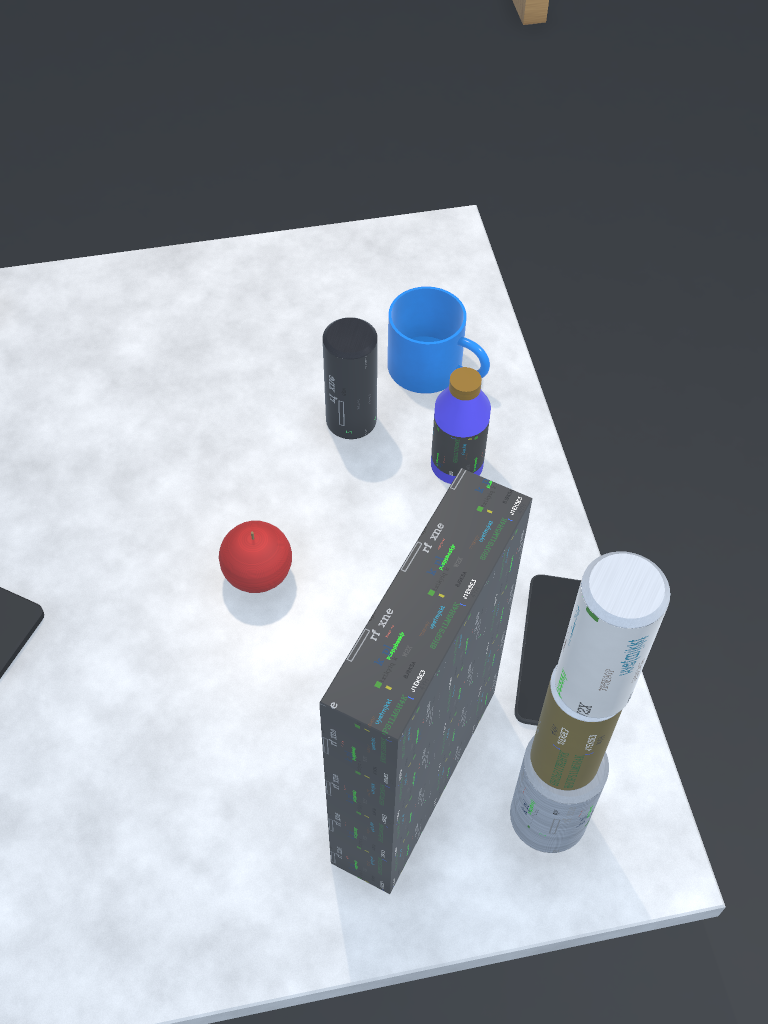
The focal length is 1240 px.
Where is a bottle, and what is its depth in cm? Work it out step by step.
Position in the image: (460, 426)
Edge pixels: (434, 423), (488, 427)
Span in the image = √((488 − 434)² + (427 − 423)²) = 54 px
Physical span ≈ 5.2 cm
Depth = focal length × physical span ÷ span in the image = 1240 × 5.2 ÷ 54 = 119.4 cm
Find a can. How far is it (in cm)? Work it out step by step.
Position in the image: (610, 633)
Edge pixels: (570, 621), (650, 648)
Span in the image = √((650 − 570)² + (648 − 621)²) = 84 px
Physical span ≈ 5.1 cm
Depth = focal length × physical span ÷ span in the image = 1240 × 5.1 ÷ 84 = 75.3 cm
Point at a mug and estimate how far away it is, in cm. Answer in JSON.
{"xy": [428, 324], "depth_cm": 134.5}
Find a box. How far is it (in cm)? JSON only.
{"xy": [420, 678], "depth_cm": 78.7}
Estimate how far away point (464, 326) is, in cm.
127.3
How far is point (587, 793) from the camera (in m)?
0.947
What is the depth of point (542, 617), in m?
1.161
